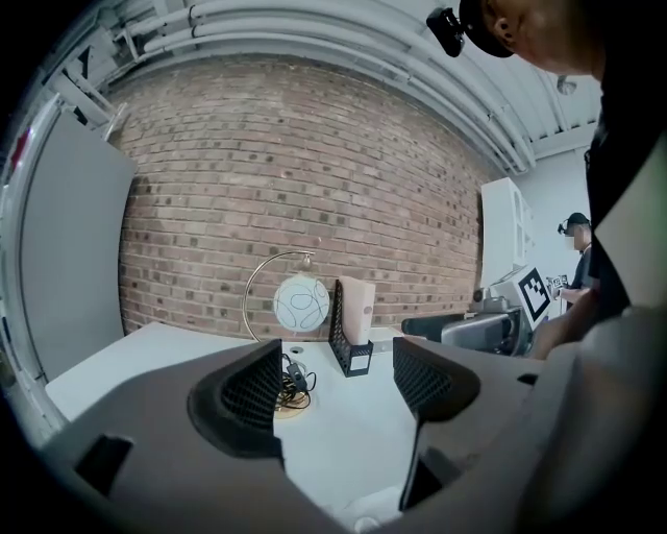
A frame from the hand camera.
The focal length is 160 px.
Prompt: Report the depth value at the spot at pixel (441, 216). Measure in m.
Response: It's roughly 0.877 m from the lens.

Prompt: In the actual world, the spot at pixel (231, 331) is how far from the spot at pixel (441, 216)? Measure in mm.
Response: Best guess: 1320 mm.

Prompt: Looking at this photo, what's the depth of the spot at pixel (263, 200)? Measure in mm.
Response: I'd say 607 mm.

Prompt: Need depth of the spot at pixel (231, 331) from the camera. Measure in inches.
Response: Close to 23.3 in.

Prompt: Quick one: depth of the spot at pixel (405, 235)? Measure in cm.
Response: I'd say 80.2 cm.

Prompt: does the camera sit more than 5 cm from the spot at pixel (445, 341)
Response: Yes

